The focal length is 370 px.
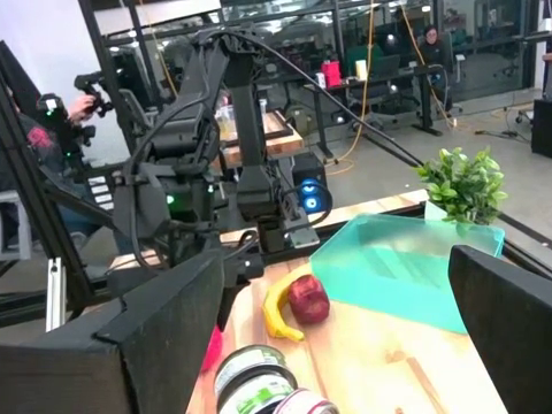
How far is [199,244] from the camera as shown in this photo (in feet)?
1.486

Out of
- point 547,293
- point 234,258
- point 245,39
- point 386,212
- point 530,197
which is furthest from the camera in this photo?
point 530,197

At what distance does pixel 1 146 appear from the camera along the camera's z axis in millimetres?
598

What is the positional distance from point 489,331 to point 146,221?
1.147ft

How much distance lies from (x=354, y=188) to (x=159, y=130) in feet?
9.384

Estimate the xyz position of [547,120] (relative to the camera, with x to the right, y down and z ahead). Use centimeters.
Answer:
(234.6, -75.1, 299.6)

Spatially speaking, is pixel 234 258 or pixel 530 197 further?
pixel 530 197

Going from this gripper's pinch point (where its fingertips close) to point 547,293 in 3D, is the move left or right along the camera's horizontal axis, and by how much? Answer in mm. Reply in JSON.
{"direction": "right", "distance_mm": 33}

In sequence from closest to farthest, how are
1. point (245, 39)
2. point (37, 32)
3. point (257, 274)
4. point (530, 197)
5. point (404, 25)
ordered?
1. point (257, 274)
2. point (245, 39)
3. point (530, 197)
4. point (37, 32)
5. point (404, 25)

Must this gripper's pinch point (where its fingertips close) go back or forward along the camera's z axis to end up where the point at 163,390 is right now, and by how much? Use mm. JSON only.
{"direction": "back", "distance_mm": 33}

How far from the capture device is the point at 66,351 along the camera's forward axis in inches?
1.96

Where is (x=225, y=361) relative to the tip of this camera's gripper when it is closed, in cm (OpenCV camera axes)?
(-7.2, 14.5, 29.2)

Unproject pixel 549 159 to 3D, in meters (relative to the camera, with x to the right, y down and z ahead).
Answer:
(2.377, -0.417, 3.026)

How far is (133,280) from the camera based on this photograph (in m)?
0.441

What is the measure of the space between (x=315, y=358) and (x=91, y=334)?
0.455 metres

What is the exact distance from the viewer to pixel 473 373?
1.327 ft

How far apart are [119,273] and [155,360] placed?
41.8 cm

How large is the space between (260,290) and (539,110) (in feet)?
11.528

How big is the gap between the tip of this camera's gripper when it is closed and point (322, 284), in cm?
48.1

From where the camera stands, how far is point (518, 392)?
0.074 m

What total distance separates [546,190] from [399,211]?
244.5cm

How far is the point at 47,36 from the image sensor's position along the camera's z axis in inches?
122.66

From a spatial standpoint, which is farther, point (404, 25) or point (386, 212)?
point (404, 25)

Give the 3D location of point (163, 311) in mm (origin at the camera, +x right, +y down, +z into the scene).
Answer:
(-21, 20, 73)

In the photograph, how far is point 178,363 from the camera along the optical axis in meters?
0.081

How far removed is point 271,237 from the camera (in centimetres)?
70.1

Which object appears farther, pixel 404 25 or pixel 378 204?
pixel 404 25
